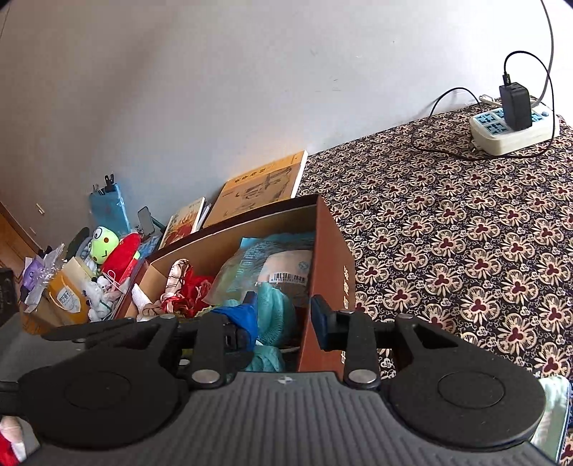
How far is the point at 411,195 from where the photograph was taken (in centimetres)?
35.7

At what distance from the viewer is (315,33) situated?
426mm

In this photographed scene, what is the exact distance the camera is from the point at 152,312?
318 millimetres

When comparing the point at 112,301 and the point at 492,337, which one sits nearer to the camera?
the point at 492,337

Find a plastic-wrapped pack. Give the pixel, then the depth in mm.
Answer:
(265, 269), 251 mm

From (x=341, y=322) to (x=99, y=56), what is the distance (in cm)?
88.7

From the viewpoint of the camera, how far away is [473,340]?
186mm

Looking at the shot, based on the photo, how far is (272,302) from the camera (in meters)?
0.19

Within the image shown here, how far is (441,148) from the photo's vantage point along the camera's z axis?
391 mm

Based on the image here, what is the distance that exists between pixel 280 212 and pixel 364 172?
225 millimetres

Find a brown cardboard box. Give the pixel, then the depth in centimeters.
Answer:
[333,251], 25.9 centimeters

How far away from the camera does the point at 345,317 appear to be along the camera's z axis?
0.309 ft

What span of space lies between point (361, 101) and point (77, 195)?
1.23 m

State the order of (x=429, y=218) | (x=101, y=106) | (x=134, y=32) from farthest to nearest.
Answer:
(x=101, y=106) > (x=134, y=32) > (x=429, y=218)

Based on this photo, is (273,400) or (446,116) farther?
(446,116)

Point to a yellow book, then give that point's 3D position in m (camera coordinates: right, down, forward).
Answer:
(265, 183), at (-0.047, -0.113, 0.603)

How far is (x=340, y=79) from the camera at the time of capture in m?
0.49

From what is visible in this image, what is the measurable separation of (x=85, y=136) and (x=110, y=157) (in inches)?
5.79

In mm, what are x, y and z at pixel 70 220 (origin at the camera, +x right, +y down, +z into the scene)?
(-1202, -67, 1126)

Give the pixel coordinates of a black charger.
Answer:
(512, 122)

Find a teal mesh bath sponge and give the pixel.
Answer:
[274,308]

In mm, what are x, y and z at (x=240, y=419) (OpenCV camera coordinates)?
(-9, 37, 43)
